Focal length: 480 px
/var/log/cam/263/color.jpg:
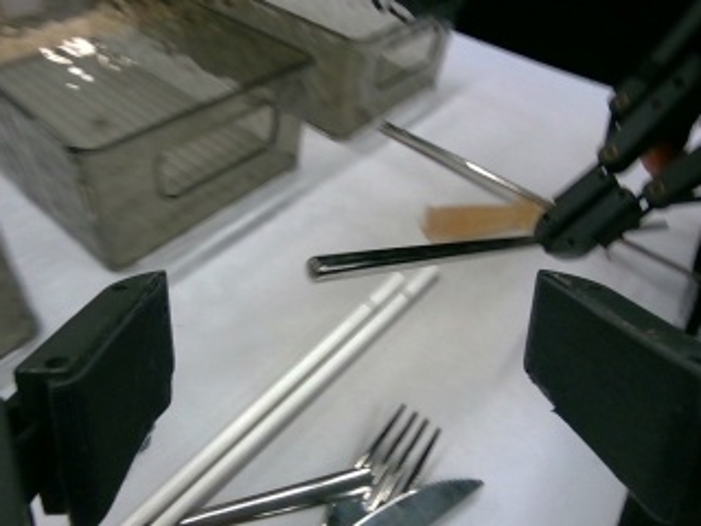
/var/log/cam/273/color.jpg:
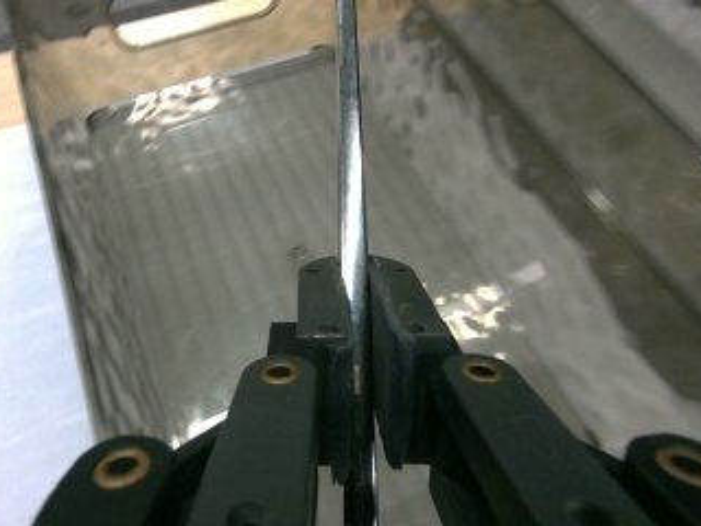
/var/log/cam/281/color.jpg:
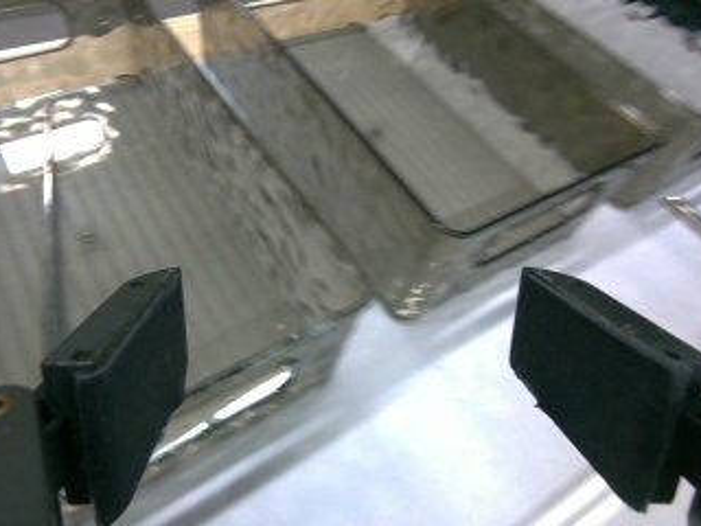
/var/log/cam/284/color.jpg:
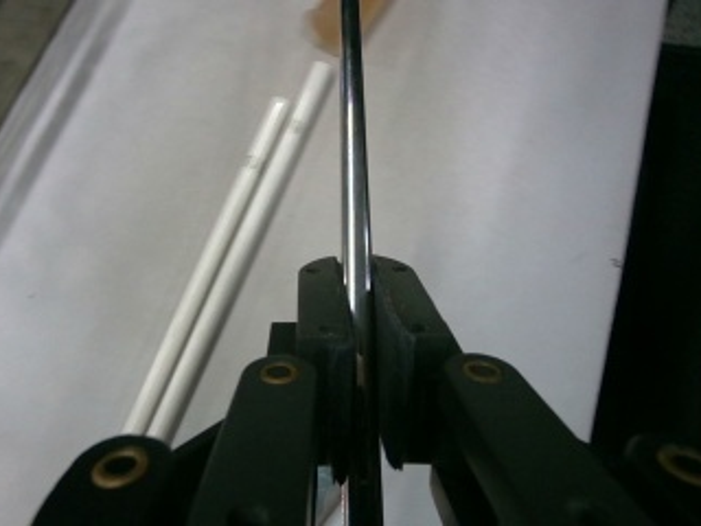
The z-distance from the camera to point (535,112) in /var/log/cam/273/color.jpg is 22 centimeters.
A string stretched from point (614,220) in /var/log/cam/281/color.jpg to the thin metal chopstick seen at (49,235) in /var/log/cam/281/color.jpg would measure 35 centimeters.
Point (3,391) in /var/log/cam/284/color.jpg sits 16 centimeters from the camera.
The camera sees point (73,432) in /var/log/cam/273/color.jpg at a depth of 17 centimeters.
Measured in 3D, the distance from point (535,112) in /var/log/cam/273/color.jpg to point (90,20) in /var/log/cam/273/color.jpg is 21 centimeters.
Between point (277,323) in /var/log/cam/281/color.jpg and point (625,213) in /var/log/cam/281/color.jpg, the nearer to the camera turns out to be point (277,323) in /var/log/cam/281/color.jpg.
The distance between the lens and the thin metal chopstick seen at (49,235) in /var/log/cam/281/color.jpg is 24 centimeters.
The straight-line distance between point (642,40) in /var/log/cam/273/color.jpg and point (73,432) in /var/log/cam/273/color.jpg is 38 centimeters.
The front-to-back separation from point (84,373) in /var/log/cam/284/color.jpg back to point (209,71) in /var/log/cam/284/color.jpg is 3 centimeters.
